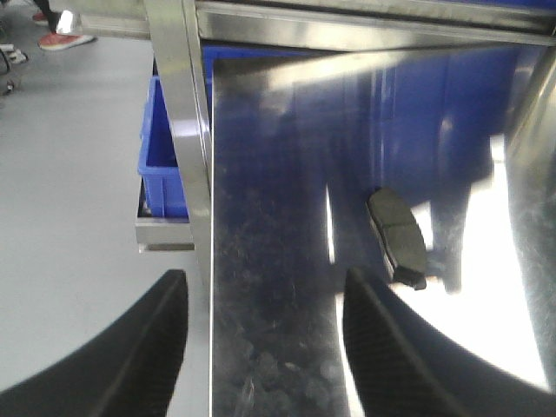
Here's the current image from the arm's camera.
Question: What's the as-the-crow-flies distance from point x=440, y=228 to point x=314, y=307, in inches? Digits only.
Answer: 6.0

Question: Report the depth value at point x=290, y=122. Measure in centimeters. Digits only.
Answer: 52.9

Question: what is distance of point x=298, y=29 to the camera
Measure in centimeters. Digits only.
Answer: 61.5

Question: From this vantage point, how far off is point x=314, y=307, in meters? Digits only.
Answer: 0.353

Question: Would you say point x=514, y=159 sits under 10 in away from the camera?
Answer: No.

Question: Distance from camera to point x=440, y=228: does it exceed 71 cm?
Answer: No.

